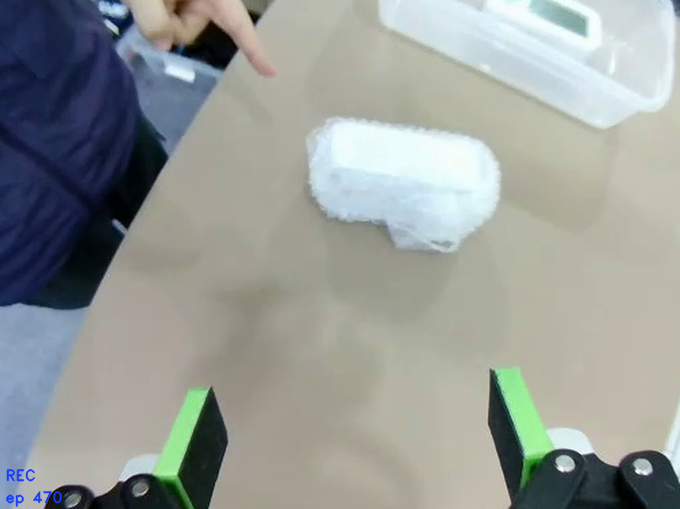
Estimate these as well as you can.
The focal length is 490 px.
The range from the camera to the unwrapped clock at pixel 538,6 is 0.470 m.
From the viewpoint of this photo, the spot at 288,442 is 0.406 m away.
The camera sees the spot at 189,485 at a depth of 0.107 m.
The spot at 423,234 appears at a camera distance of 0.409 m.
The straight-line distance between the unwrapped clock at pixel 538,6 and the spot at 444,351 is 0.391 m.
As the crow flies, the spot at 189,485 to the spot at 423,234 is 0.329 m.
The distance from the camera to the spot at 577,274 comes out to 0.455 m.
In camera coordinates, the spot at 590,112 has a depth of 0.462 m.
